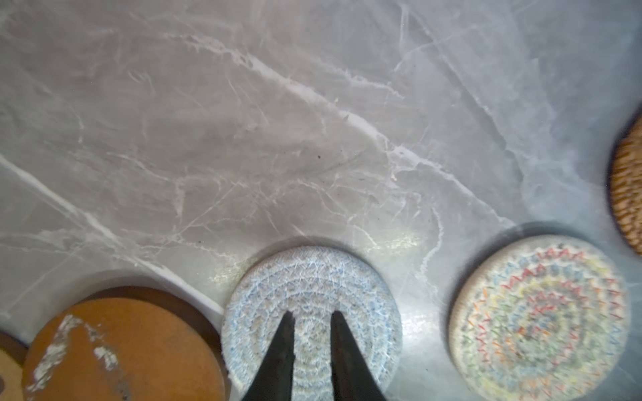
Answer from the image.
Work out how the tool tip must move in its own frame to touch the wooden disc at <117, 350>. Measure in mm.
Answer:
Left: 105 mm, down: 36 mm and forward: 14 mm
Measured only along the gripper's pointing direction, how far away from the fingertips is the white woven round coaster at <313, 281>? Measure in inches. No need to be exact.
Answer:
Approximately 1 in
